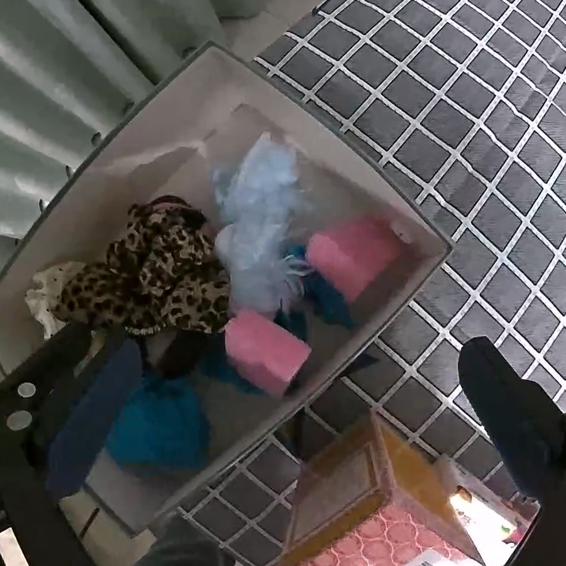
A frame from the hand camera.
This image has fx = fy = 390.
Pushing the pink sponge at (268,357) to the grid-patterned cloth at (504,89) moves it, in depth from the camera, farther
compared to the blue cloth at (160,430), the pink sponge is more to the right in this shot.
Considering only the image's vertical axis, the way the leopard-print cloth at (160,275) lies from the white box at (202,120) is down.
